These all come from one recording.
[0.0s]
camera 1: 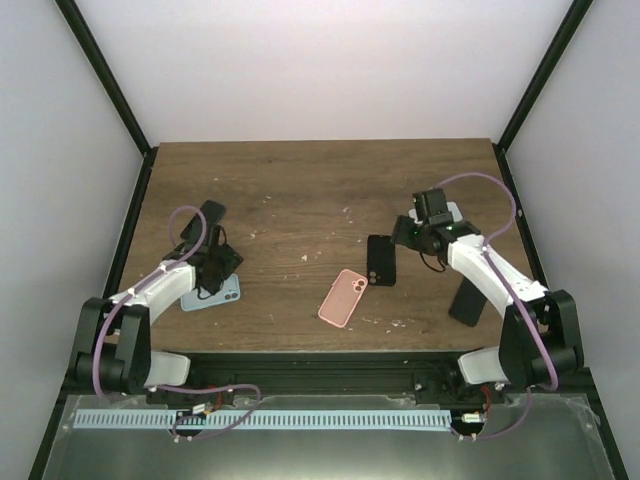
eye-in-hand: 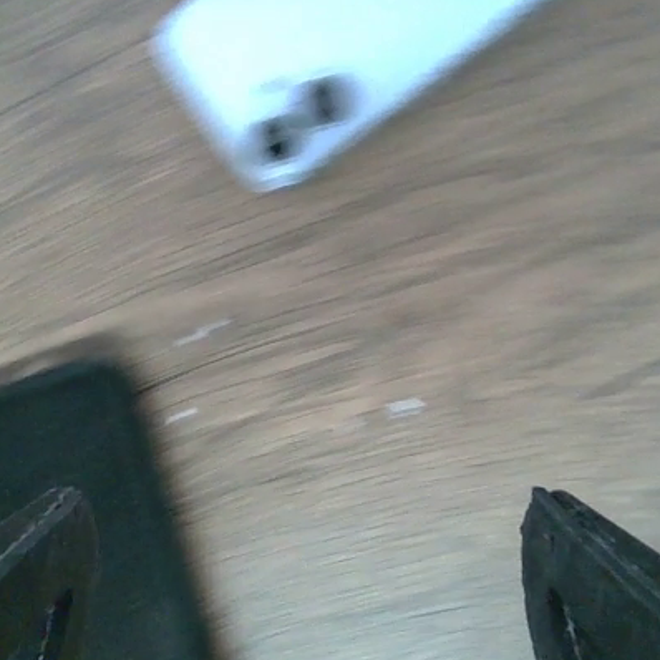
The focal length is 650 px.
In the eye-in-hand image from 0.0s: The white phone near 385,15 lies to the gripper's right.
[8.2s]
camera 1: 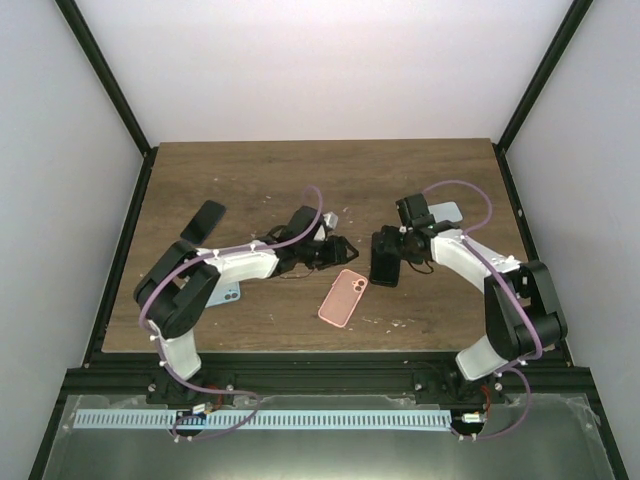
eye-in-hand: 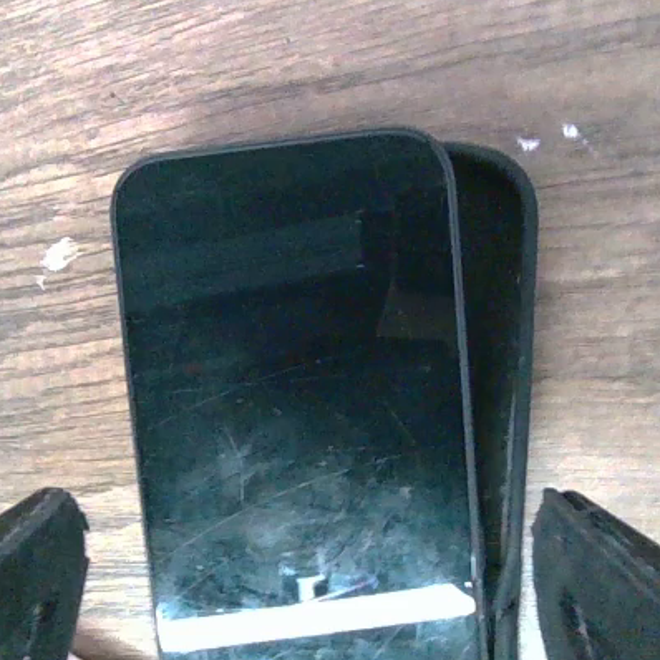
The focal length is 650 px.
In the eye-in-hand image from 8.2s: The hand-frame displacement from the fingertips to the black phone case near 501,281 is 39 millimetres to the right, 19 millimetres up and 49 millimetres forward.
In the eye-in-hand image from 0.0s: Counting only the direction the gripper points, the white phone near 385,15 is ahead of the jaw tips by 137 millimetres.
